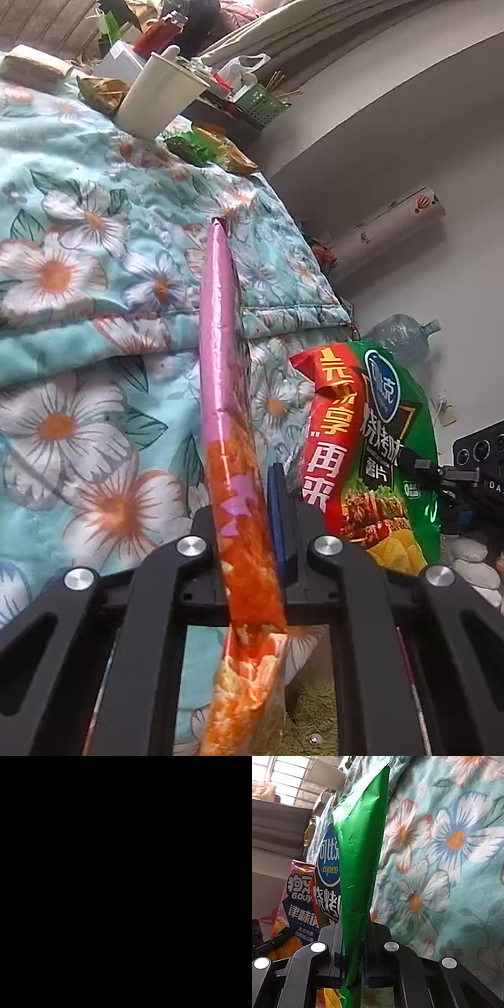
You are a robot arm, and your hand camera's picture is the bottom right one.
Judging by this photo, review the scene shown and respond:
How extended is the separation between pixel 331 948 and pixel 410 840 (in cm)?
14.7

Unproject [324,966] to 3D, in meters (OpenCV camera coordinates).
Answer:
(-0.023, 0.037, 0.072)

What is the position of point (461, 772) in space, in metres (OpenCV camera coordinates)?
(0.080, -0.097, 0.136)

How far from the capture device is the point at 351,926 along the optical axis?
0.253 feet

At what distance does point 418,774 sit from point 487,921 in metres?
0.176

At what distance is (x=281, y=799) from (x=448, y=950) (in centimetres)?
281.7

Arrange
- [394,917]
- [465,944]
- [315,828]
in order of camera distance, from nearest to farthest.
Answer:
[465,944] < [394,917] < [315,828]

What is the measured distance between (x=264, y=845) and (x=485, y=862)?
5.613ft

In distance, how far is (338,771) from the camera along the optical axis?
0.407 m

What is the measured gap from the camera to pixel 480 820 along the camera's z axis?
0.117m

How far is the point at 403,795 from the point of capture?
215mm

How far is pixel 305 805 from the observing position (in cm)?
242.0

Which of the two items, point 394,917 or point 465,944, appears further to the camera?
point 394,917

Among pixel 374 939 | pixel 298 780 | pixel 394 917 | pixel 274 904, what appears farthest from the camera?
pixel 298 780

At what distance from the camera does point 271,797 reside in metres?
1.727

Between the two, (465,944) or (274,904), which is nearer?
(465,944)

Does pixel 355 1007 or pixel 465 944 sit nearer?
pixel 355 1007

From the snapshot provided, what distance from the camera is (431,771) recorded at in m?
0.171

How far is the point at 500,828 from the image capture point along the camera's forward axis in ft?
0.334

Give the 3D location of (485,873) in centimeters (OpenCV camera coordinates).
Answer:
(7.1, -0.4, 10.7)

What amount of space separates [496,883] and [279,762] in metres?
2.633

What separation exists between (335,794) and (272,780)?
7.442 feet

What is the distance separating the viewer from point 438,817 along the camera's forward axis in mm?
161
